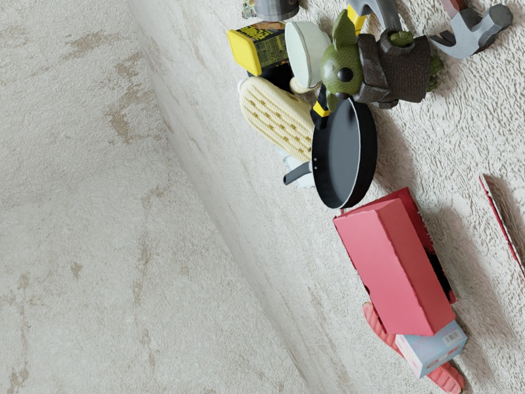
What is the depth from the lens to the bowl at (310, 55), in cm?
104.3
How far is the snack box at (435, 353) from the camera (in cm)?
104.4
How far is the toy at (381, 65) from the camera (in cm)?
77.8
